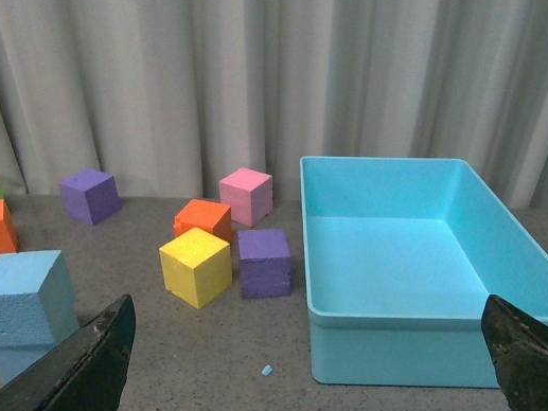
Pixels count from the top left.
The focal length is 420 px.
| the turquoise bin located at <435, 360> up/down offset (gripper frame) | 230 mm down |
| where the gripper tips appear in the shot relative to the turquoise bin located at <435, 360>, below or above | above |
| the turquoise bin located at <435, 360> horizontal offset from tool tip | 141 mm right |
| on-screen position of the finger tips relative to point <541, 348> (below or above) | above |
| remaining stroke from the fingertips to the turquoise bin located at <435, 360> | 179 mm |
